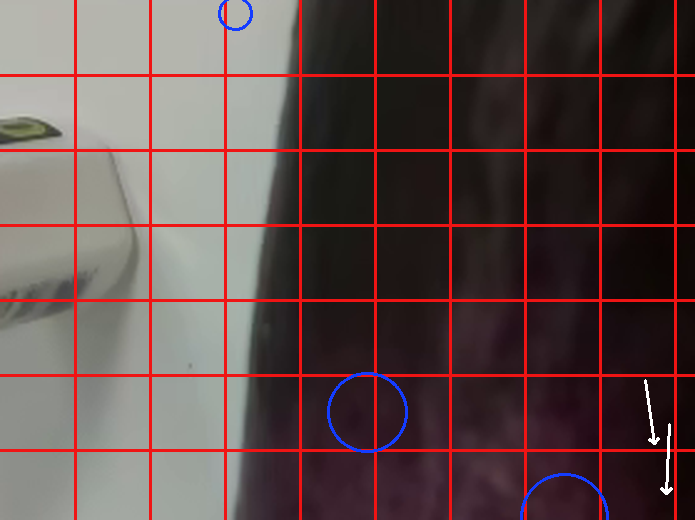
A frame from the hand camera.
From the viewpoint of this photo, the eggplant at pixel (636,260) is 7 centimetres away.
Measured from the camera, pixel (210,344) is 41 centimetres away.
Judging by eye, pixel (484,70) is 7 centimetres from the camera.
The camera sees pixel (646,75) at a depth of 7 centimetres.
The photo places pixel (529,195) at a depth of 7 centimetres.
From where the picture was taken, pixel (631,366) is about 7 centimetres away.
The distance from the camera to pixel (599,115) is 7 centimetres.
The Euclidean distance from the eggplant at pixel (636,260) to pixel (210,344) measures 34 centimetres.
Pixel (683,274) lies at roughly 7 centimetres from the camera.
